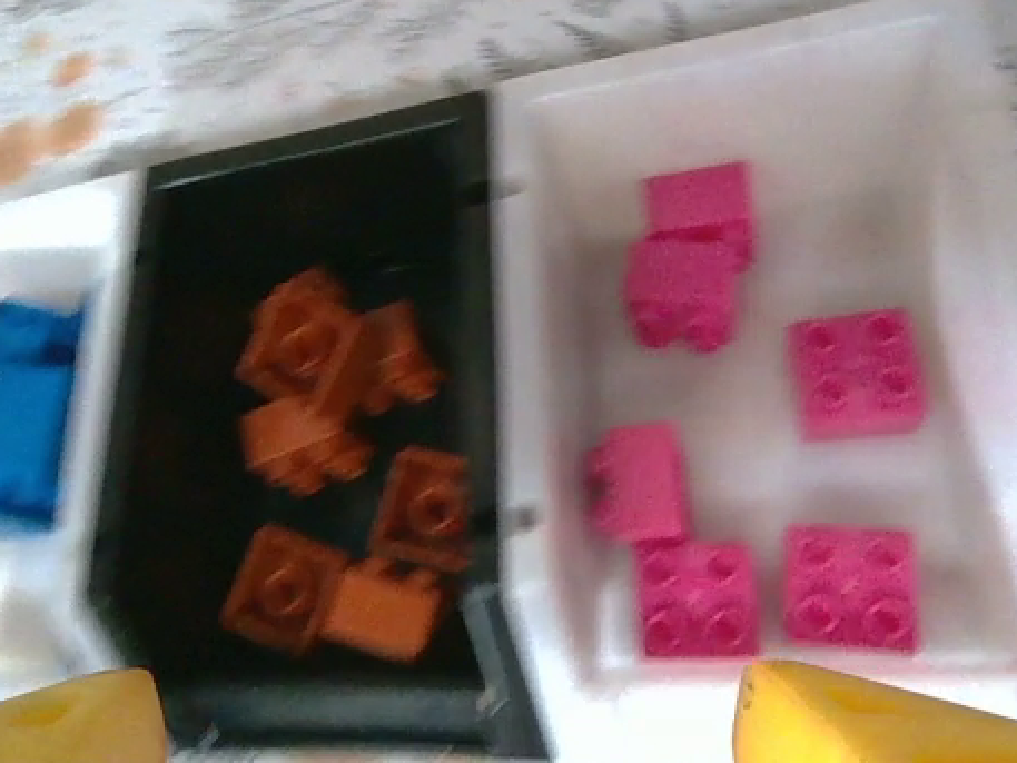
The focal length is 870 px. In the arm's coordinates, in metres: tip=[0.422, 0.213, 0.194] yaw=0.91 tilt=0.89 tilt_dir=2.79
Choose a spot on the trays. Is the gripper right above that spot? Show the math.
Trays: pixel (998, 592)
Going straight down, the gripper lands at: (639, 724)
Offset right in the picture ≈ 0.087 m
Offset up in the picture ≈ 0.028 m
Picture right, in the arm's axes = (cos(yaw), sin(yaw)) = (cos(0.91), sin(0.91)) = (0.614, 0.790)
Picture up, in the arm's axes = (-sin(yaw), cos(yaw)) = (-0.790, 0.614)
Move = offset right · picture right + offset up · picture up = 0.087 · (0.614, 0.790) + 0.028 · (-0.790, 0.614) = (0.031, 0.086) m
Goal = tip + move = (0.422, 0.213) + (0.031, 0.086) = (0.453, 0.299) m
Length of the move = √(0.031² + 0.086²) = 0.091 m
Lined up (within 0.02 m)? 0.091 ≥ 0.02, so no
